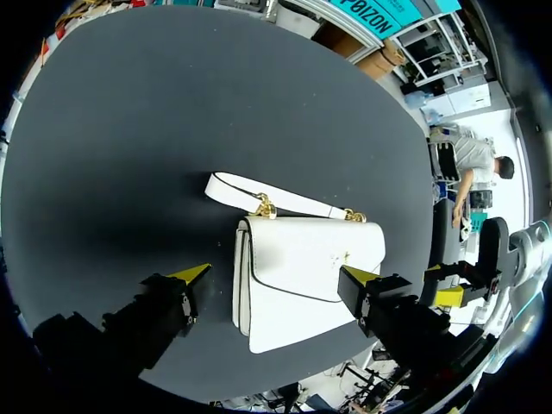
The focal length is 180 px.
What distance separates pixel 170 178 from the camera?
0.166 metres

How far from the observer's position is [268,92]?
219 mm

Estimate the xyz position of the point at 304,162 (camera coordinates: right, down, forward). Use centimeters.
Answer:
(3.9, -5.7, 23.8)

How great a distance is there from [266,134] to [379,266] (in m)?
0.238

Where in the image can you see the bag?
(302, 276)

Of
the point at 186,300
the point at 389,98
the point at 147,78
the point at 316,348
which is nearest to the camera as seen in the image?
the point at 186,300

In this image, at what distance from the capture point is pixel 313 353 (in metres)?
0.237

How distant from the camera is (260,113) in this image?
212mm

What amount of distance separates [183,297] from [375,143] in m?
0.391

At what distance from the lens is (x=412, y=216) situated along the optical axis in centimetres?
39.1

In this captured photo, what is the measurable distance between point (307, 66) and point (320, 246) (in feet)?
0.981

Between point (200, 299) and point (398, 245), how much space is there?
424mm

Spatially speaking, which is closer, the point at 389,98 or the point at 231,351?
the point at 231,351

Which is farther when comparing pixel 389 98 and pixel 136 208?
pixel 389 98

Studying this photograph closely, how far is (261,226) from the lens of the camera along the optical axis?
163mm

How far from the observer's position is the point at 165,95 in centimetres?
16.0

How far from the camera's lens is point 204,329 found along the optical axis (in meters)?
0.170

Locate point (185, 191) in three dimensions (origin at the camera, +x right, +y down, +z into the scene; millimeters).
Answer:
(-94, -14, 173)
